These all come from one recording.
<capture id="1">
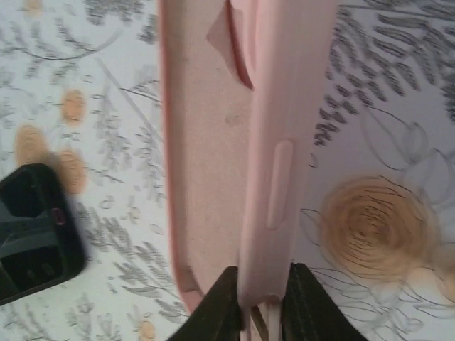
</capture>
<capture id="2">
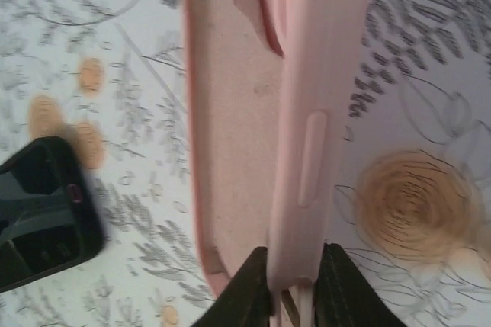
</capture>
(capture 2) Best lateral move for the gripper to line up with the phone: left.
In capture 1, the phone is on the left.
